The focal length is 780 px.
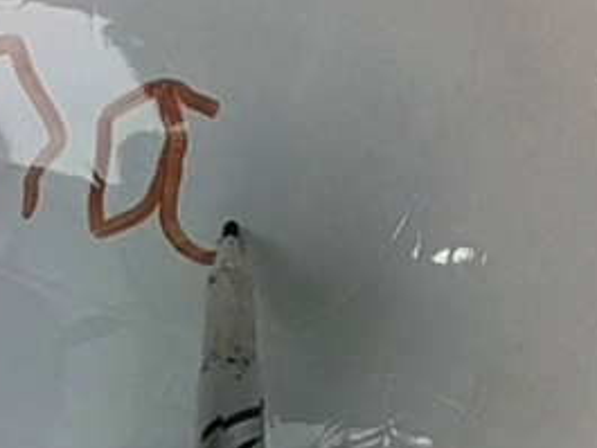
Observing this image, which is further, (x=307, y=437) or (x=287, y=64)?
(x=307, y=437)

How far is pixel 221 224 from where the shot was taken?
0.136m

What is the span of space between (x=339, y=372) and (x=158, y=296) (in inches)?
1.46

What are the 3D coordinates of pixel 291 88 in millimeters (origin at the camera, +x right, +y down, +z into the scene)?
(-1, -23, 130)

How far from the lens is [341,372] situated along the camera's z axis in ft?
0.478

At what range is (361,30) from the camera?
128 millimetres

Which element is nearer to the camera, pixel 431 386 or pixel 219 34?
pixel 219 34

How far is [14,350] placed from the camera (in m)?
0.141

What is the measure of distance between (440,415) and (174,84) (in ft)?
0.267

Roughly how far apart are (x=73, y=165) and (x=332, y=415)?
0.225 ft

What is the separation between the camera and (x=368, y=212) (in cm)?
13.7

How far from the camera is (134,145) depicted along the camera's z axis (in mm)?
131

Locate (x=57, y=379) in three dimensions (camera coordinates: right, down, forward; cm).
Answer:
(-4.7, 3.0, 14.3)

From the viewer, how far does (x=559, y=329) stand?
14.6 cm

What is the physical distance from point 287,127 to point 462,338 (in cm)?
5.2

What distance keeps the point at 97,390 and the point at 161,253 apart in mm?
31

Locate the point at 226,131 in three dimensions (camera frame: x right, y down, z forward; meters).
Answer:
(-0.012, -0.016, 0.131)

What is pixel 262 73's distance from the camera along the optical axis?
0.129 meters

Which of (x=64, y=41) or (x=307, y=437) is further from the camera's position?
(x=307, y=437)

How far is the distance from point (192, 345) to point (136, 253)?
2.1 cm

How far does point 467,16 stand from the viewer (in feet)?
0.419
